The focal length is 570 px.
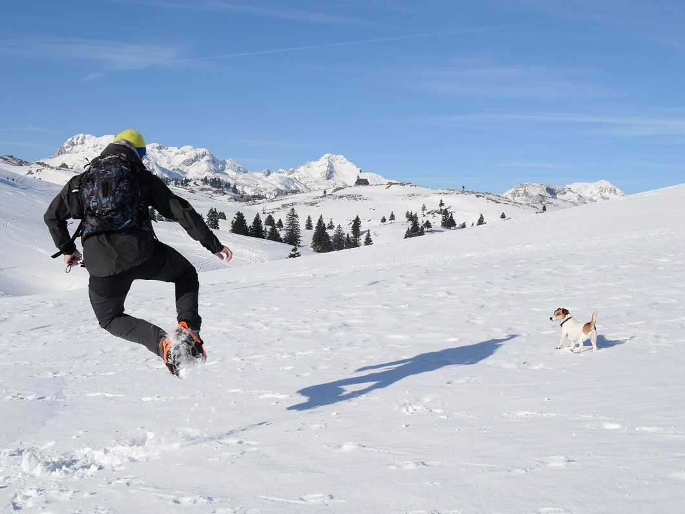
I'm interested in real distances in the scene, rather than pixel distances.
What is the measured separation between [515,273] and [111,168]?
11.3m

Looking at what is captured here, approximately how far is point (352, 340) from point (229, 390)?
2.86 metres

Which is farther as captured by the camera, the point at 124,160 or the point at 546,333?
the point at 546,333

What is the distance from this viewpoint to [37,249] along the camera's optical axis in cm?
4185

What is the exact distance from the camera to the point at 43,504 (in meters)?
3.19

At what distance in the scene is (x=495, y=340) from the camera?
8.01m

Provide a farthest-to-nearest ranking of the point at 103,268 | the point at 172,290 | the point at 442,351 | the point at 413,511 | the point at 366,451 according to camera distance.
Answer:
the point at 172,290 > the point at 442,351 > the point at 103,268 > the point at 366,451 > the point at 413,511

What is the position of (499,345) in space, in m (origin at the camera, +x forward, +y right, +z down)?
(7.64, 2.10, 1.19)

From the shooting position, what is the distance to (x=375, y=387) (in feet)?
19.2

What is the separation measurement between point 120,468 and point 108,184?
218cm

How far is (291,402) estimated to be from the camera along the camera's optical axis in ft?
17.8

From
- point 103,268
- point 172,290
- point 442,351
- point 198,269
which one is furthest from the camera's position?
point 198,269

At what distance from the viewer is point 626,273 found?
12884 millimetres

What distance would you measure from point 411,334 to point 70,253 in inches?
202

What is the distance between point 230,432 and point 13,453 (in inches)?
60.3

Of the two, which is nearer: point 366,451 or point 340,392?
point 366,451

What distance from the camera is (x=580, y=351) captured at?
7.28m

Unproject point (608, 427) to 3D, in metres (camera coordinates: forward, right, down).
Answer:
(4.18, 1.94, 1.25)

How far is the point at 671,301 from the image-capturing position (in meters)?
9.85

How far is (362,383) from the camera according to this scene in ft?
19.9

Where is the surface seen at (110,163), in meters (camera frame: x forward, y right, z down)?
(4.66, -1.89, -0.76)

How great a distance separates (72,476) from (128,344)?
5.01 meters
